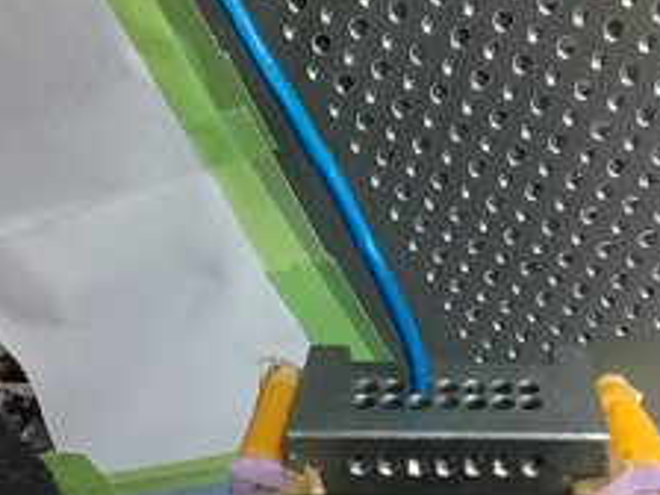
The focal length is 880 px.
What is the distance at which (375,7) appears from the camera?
375mm

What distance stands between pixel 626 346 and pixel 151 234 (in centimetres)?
26.4

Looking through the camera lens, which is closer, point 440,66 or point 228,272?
point 440,66

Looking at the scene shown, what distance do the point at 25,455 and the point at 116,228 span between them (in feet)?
0.809

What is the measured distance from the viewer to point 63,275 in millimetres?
571

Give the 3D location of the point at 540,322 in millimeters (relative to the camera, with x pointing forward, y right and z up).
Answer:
(445, 108, -39)

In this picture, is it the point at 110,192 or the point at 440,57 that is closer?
the point at 440,57

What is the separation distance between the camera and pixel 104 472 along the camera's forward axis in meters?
0.679

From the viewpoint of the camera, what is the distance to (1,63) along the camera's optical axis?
0.477m

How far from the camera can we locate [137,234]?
51.2 centimetres

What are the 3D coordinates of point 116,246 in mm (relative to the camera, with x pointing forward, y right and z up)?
(529, -121, 1)

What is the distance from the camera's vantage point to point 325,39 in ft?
1.304

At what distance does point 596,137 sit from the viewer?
1.236ft

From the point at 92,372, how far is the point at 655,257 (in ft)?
1.265

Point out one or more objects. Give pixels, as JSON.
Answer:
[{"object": "blue cable", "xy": [287, 101]}]

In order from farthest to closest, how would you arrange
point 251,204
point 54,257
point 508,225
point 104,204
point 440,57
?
point 54,257 > point 104,204 > point 251,204 > point 508,225 > point 440,57

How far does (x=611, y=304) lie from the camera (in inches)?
16.70

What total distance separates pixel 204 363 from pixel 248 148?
0.170 metres
